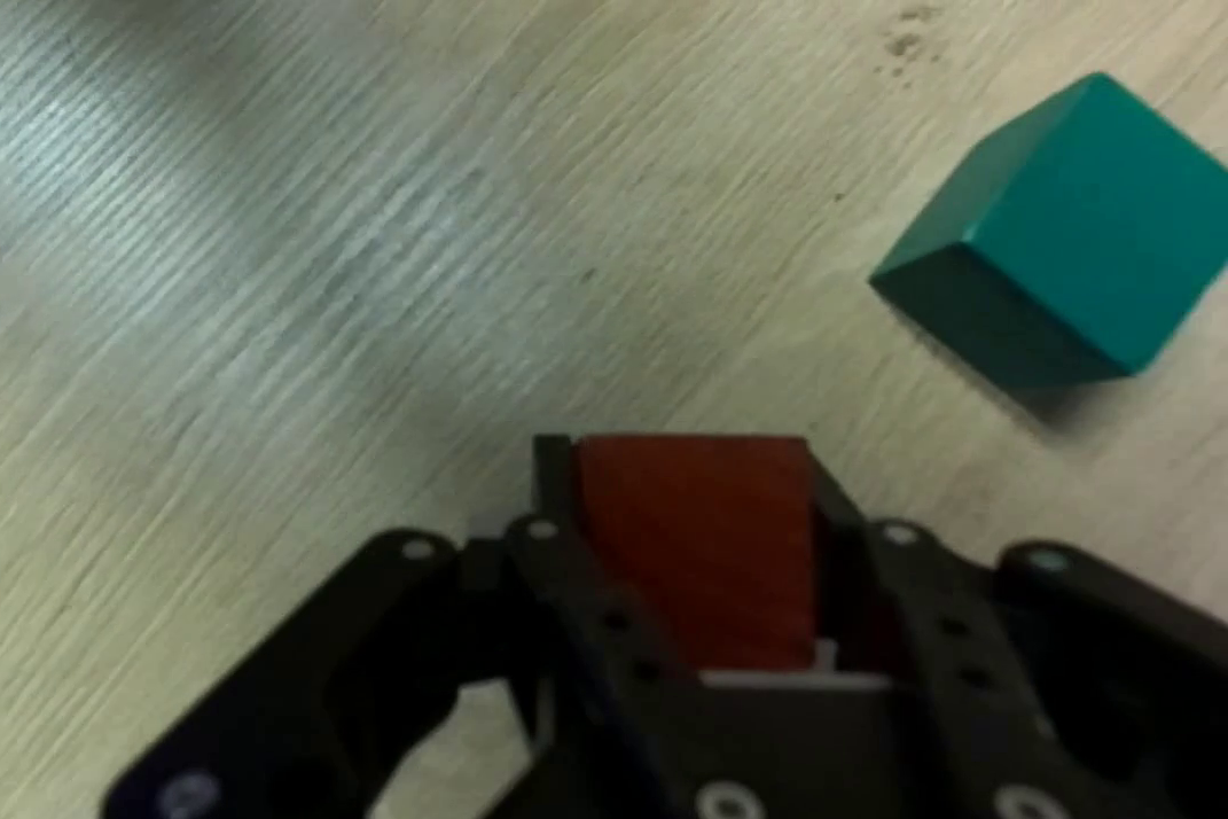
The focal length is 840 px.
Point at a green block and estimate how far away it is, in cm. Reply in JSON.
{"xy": [1102, 242], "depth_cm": 18.7}
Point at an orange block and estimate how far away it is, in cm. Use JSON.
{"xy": [699, 550], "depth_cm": 14.1}
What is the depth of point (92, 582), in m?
0.232
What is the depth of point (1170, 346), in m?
0.235
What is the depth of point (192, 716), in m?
0.087
